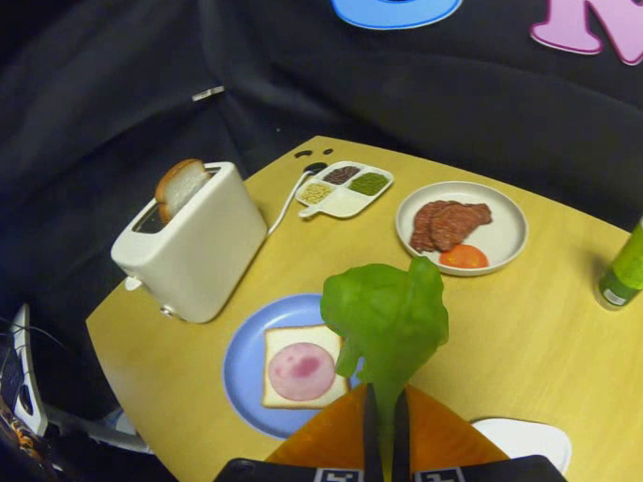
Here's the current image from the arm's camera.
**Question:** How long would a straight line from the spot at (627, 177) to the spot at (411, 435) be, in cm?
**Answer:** 59.7 centimeters

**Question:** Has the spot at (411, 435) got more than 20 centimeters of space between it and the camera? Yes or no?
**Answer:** no

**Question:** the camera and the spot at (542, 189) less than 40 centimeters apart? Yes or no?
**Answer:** no

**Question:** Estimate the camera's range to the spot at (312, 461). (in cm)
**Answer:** 7.2 centimeters

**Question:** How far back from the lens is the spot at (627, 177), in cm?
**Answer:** 32.9 centimeters

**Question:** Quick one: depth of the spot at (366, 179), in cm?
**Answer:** 58.6 centimeters

